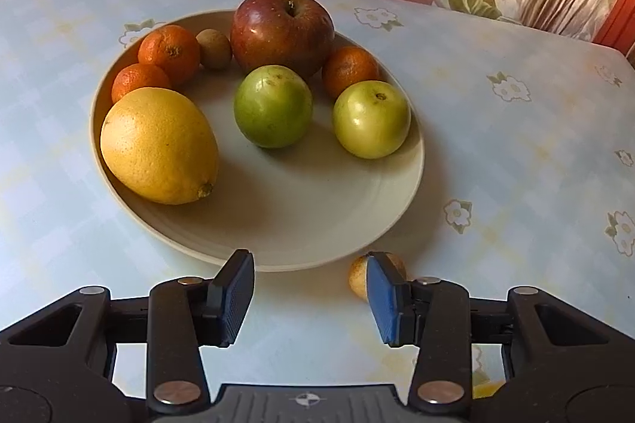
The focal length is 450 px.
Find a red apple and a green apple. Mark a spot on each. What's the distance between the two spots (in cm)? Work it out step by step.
Red apple: pixel (279, 27), depth ≈ 26.0 cm
Green apple: pixel (372, 113), depth ≈ 25.3 cm
Offset in the image plane ≈ 7.5 cm
Depth offset = 26.0 − 25.3 = 0.7 cm
Total distance = √(offset in the image plane² + depth offset²) = √(7.5² + 0.7²) = 7.5 cm
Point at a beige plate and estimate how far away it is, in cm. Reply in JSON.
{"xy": [305, 205], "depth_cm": 24.8}
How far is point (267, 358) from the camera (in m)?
0.197
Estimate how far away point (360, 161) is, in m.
0.275
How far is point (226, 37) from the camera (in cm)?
29.0
